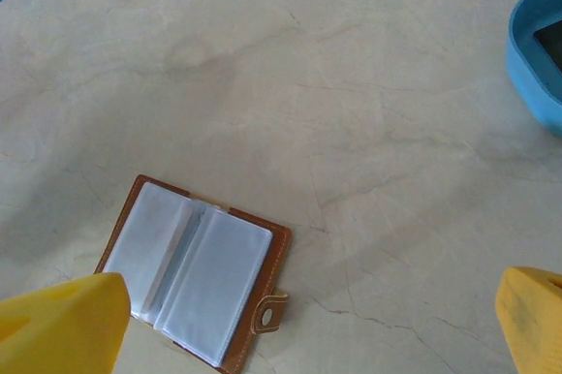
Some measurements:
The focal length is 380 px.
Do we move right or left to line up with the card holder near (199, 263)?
Left

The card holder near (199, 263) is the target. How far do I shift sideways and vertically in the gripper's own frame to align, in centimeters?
8.1 centimeters left, then 12.8 centimeters down

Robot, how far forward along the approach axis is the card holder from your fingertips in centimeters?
14.7 centimeters

